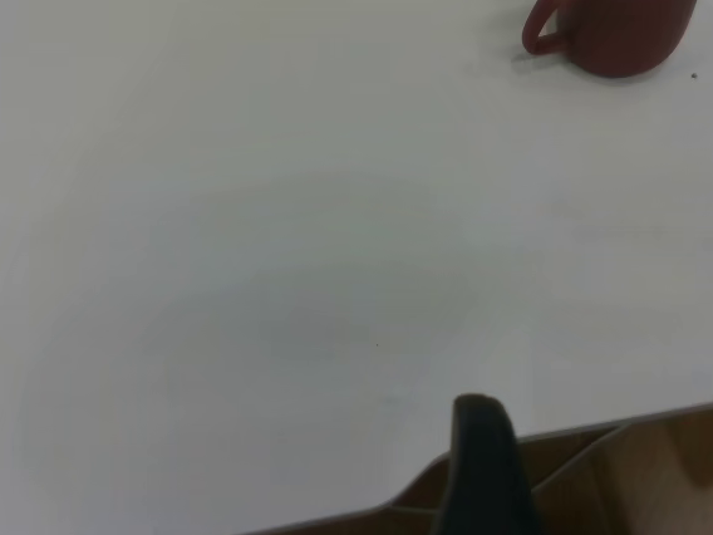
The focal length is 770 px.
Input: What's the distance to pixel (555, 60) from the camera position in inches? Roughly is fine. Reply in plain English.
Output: About 23 in.
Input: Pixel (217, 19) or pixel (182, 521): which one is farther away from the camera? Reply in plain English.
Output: Pixel (217, 19) sits farther back.
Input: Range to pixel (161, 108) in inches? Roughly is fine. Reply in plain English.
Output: Looks like 22 in.
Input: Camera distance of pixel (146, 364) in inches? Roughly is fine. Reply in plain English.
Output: 19 in.
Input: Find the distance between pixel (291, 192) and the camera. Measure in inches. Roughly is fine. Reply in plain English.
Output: It's roughly 21 in from the lens.
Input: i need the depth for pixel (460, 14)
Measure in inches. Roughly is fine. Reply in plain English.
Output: Around 24 in.
